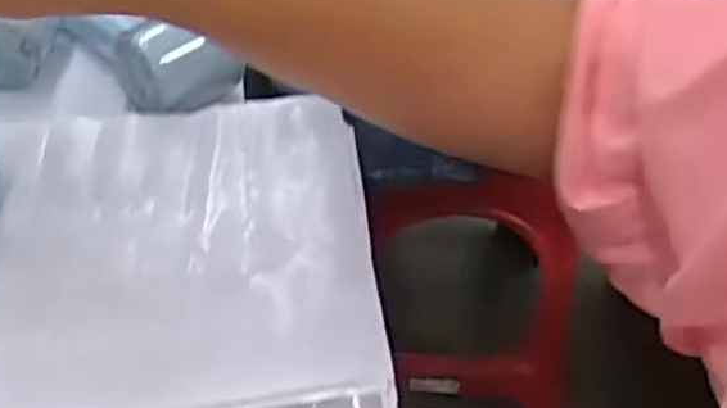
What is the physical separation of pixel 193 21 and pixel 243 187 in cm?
12.6

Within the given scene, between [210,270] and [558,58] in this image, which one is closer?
[558,58]

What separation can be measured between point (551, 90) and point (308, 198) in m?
0.131

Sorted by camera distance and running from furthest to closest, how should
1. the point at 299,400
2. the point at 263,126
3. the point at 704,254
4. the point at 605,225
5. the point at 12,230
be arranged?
the point at 263,126
the point at 12,230
the point at 605,225
the point at 299,400
the point at 704,254

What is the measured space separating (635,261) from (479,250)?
1218 mm

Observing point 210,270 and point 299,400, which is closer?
point 299,400

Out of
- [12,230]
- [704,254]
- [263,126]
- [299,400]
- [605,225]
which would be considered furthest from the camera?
[263,126]

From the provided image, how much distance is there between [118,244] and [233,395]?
114 mm

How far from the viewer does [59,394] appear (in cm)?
35.5

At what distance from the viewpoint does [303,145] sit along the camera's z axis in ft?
1.509

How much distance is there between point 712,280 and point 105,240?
0.880ft

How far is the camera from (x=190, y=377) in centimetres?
35.6

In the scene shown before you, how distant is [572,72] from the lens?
1.195 ft

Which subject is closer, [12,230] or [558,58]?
[558,58]

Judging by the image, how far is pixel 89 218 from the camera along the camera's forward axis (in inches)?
17.07

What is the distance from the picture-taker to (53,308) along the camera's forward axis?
1.276 ft

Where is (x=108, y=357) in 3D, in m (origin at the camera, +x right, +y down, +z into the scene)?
(-0.108, 0.064, 0.371)

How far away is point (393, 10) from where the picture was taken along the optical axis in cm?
33.4

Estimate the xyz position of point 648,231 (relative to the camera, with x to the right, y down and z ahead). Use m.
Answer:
(0.117, 0.011, 0.373)

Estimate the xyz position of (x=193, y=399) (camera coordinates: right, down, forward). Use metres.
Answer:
(-0.067, 0.076, 0.347)

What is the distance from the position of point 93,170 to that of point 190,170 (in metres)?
0.056

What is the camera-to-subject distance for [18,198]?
43.7cm

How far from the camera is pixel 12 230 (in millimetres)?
422
